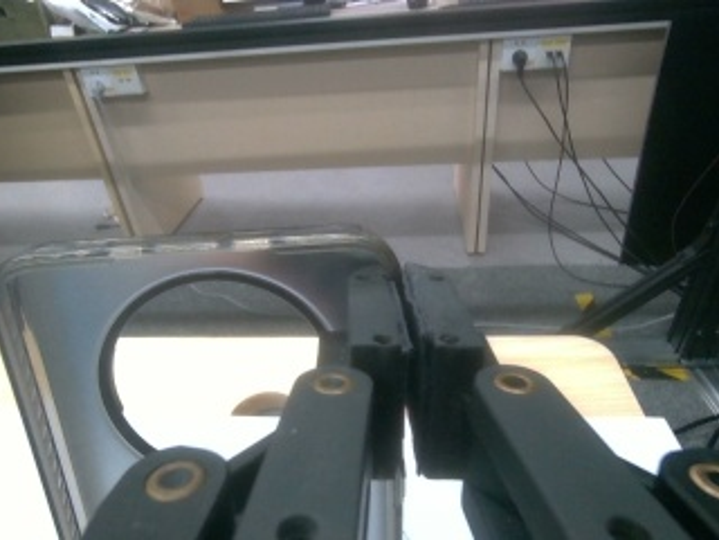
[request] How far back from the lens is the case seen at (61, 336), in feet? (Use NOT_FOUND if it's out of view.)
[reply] 0.4
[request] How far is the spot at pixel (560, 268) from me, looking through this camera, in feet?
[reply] 5.2
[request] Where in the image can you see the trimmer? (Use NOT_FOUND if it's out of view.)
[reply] NOT_FOUND
